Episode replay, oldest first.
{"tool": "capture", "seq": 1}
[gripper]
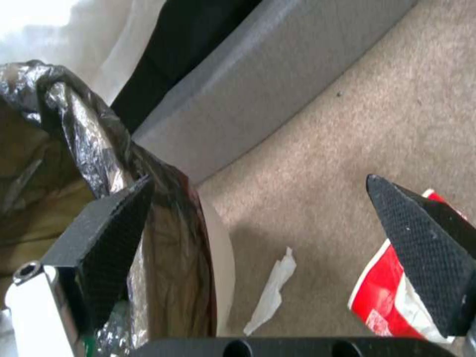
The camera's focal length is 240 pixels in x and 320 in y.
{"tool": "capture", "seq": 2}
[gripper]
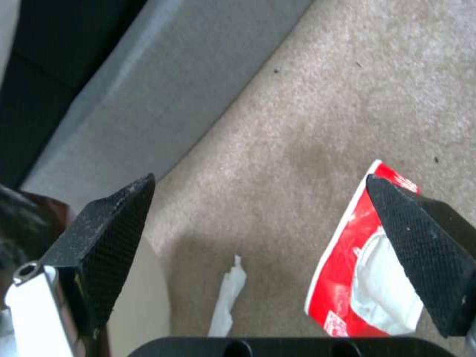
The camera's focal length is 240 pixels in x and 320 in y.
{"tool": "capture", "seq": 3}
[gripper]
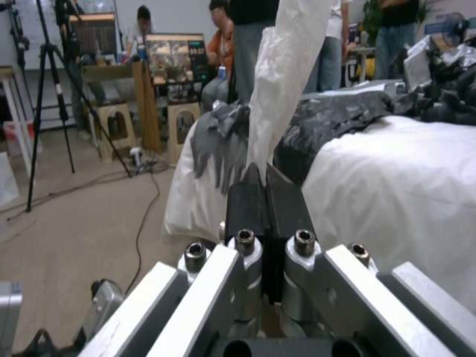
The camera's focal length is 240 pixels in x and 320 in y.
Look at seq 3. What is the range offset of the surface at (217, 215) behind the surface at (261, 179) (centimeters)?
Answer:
51.8
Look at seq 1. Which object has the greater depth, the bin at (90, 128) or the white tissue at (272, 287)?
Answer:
white tissue
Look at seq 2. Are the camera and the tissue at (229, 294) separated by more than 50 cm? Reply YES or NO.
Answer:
NO
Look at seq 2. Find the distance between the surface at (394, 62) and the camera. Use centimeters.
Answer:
32.2
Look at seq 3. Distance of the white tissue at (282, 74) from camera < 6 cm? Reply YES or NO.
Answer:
NO
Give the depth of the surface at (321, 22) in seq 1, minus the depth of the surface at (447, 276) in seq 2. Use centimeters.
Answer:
28.7
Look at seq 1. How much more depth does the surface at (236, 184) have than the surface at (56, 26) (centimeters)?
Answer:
30.9
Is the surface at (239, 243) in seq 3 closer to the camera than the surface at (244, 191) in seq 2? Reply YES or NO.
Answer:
YES
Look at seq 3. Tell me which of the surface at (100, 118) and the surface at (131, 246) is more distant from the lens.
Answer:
surface at (100, 118)
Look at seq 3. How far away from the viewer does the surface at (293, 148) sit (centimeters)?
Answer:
44.2
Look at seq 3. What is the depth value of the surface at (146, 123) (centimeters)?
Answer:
238.9
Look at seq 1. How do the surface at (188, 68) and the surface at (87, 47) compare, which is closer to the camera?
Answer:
surface at (87, 47)
